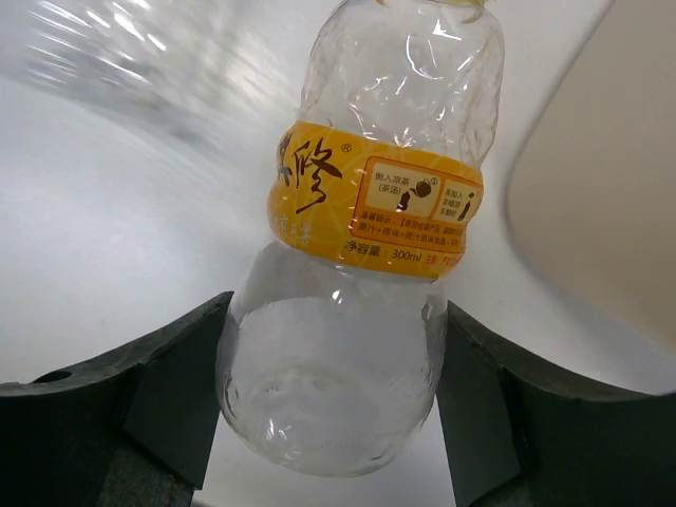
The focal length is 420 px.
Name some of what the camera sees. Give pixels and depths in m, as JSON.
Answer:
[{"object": "orange-labelled bottle", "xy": [359, 211], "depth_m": 0.103}]

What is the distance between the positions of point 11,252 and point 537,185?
0.809 ft

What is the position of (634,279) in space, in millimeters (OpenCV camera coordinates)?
(162, 16, 231)

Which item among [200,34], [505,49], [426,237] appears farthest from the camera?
[505,49]

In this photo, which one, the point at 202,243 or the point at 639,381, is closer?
the point at 202,243

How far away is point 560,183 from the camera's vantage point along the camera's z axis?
0.21 m

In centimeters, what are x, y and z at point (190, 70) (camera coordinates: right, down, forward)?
(-6.6, -7.6, 17.3)

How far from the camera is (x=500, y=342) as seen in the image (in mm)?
97

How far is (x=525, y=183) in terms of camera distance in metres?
0.20

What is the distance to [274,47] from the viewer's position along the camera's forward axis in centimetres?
17.5

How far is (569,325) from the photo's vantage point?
24.1cm

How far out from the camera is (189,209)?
0.619ft

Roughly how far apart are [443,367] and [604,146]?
0.16 m

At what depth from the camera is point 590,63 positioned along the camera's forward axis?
0.19 meters

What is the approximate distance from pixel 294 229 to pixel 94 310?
140 mm

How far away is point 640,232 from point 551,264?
51mm

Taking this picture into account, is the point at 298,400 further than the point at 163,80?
No

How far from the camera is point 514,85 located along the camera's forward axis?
19.6 centimetres
